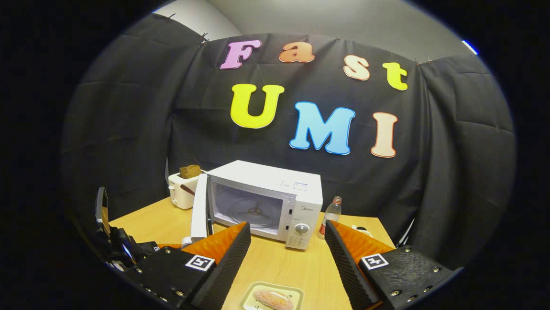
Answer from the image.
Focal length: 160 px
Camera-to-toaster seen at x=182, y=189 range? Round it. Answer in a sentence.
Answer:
The range from the camera to the toaster seen at x=182, y=189 is 22 in.
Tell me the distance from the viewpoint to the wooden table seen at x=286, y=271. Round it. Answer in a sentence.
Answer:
The wooden table seen at x=286, y=271 has a depth from the camera of 14 in.
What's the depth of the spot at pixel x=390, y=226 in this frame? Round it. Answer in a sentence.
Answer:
The estimated depth of the spot at pixel x=390, y=226 from the camera is 27 in.
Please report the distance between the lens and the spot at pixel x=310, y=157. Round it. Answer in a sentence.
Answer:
Measured from the camera, the spot at pixel x=310, y=157 is 33 in away.
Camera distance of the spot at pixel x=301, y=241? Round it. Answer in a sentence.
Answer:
The spot at pixel x=301, y=241 is at a depth of 17 in.
